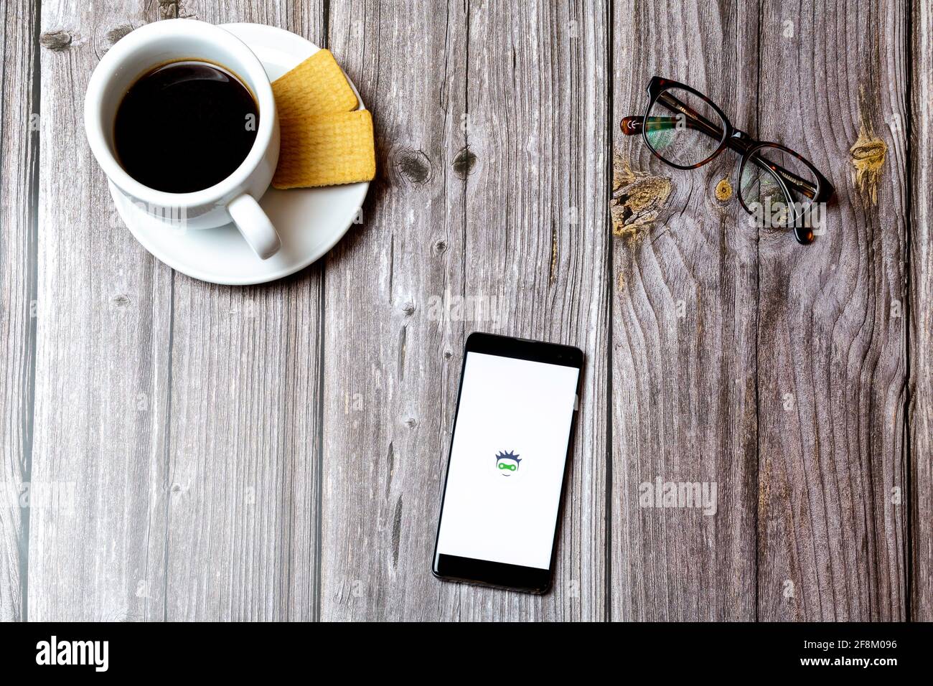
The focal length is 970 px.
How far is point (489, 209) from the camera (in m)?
0.603
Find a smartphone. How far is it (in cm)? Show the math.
Location: (507, 462)
Opposite edges: (490, 583), (525, 341)
Apparent size = sqrt((525 - 490)^2 + (583 - 341)^2) = 245 px
True size ≈ 15.0 cm
Distance = focal length * true size / apparent size = 970 * 15.0 / 245 = 59.4 cm
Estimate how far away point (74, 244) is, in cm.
59.8
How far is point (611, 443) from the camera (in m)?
0.600
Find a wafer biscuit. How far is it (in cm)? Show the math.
Location: (326, 151)
Opposite edges: (279, 162), (372, 138)
Apparent size = sqrt((372 - 279)^2 + (162 - 138)^2) = 96 px
True size ≈ 5.6 cm
Distance = focal length * true size / apparent size = 970 * 5.6 / 96 = 56.6 cm
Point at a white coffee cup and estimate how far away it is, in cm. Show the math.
Location: (220, 194)
Opposite edges: (133, 31), (265, 257)
Apparent size = sqrt((265 - 133)^2 + (257 - 31)^2) = 262 px
True size ≈ 13.9 cm
Distance = focal length * true size / apparent size = 970 * 13.9 / 262 = 51.5 cm
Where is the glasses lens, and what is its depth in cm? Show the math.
Location: (779, 189)
Opposite edges: (751, 155), (811, 228)
Apparent size = sqrt((811 - 751)^2 + (228 - 155)^2) = 94 px
True size ≈ 5.9 cm
Distance = focal length * true size / apparent size = 970 * 5.9 / 94 = 60.9 cm
